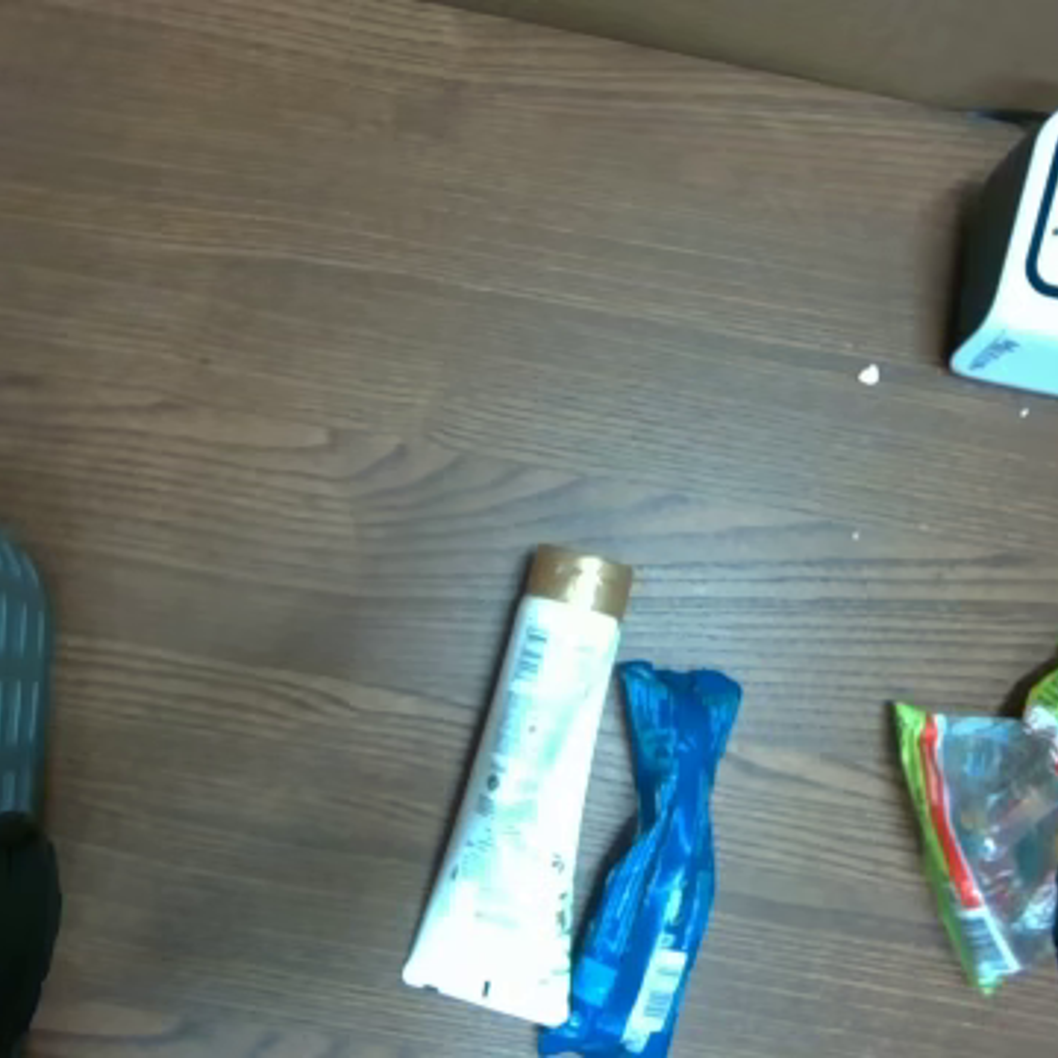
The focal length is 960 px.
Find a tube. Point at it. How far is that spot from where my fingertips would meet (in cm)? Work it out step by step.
Where the fingertips would meet: at (532, 870), depth ≈ 9.5 cm
Tube: at (489, 956), depth ≈ 43.3 cm
Ahead = object depth − fingertip depth = 43.3 − 9.5 = 33.8 cm
Right of the fingertips ≈ -2.3 cm
Down from the fingertips ≈ 15.9 cm
Straight-line distance = √(ahead² + right² + down²) = √(33.8² + (-2.3)² + 15.9²) = 37.4 cm
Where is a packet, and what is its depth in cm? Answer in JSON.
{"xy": [1012, 777], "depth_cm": 46.6}
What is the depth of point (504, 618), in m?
0.48
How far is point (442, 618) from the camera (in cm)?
47.7
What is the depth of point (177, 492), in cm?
47.7
